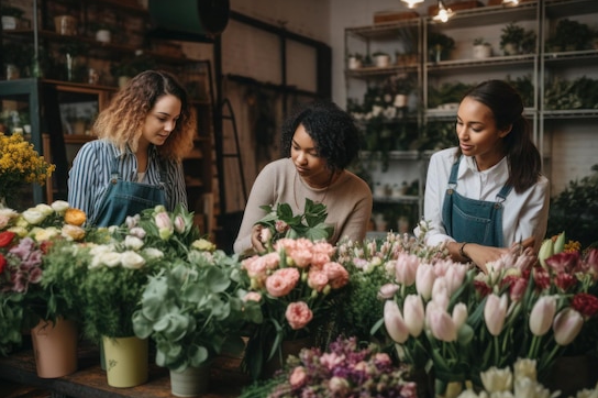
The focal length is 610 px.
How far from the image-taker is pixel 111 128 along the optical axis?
235 cm

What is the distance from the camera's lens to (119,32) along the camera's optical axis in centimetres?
517

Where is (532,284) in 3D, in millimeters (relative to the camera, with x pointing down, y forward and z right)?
(180, 1307, 492)

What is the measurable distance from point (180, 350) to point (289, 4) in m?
6.79

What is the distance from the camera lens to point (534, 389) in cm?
108

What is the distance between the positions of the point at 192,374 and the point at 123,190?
3.63ft

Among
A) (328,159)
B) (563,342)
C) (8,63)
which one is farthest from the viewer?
(8,63)

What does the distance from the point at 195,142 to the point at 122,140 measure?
335 centimetres

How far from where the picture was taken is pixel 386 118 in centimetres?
680

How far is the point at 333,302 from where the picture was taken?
1.42 meters

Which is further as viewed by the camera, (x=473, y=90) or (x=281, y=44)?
(x=281, y=44)

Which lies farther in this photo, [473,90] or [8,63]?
[8,63]

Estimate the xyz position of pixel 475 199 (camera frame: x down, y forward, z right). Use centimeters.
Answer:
(0, 236, 67)

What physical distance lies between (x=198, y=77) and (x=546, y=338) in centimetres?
490

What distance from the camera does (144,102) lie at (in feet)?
7.62

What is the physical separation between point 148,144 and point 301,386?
1.53 m

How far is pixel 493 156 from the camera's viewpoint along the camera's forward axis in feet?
7.63

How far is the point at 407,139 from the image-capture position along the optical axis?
269 inches

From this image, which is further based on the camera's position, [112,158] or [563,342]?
[112,158]

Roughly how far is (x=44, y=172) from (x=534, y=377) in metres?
2.01

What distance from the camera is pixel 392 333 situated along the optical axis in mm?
1210

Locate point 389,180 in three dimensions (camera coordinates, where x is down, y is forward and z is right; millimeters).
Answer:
(-224, 7623, 1119)

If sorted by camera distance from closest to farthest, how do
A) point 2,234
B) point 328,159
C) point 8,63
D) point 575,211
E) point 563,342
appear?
1. point 563,342
2. point 2,234
3. point 328,159
4. point 8,63
5. point 575,211
